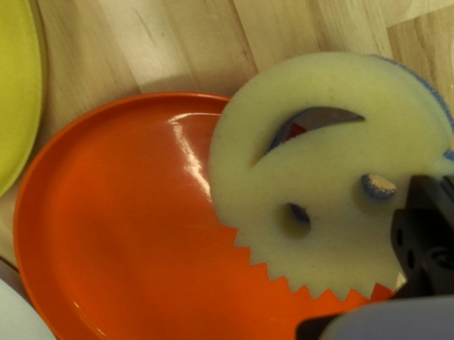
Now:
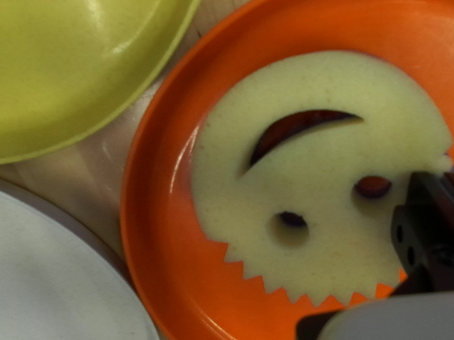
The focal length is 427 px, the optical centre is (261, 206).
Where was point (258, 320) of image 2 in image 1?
[142, 333]
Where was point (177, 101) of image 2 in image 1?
[45, 182]
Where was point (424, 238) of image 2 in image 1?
on the gripper
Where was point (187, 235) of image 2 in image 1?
[78, 270]
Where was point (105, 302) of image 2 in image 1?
[32, 318]
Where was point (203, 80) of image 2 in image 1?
[63, 167]
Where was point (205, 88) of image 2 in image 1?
[66, 171]
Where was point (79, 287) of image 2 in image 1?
[12, 307]
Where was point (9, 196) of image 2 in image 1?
out of view
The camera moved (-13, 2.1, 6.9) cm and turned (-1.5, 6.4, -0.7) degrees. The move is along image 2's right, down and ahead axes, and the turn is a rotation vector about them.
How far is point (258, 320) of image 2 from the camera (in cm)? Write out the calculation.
In image 1: (142, 333)
Lens distortion: small
Without the rotation = (142, 333) rotated by (1.5, -6.4, 0.7) degrees = (88, 324)
Parallax in x = 88 − 258 = -170 px
Pixels from centre = 88 − 261 = -173 px
Depth = (focal length × move right − pixels from centre × move ahead) / parallax = (427 × (-13) − (-173) × 6.9) / (-170) = (-5551 − (-1193.7)) / (-170) = -4357.3 / (-170) = 25.6 cm
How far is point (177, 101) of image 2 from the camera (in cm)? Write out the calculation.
In image 1: (45, 182)
Lens distortion: small
Without the rotation = (45, 182) rotated by (1.5, -6.4, 0.7) degrees = (-19, 166)
Parallax in x = -19 − 177 = -196 px
Pixels from centre = -19 − 261 = -280 px
Depth = (focal length × move right − pixels from centre × move ahead) / parallax = (427 × (-13) − (-280) × 6.9) / (-196) = (-5551 − (-1932)) / (-196) = -3619 / (-196) = 18.5 cm
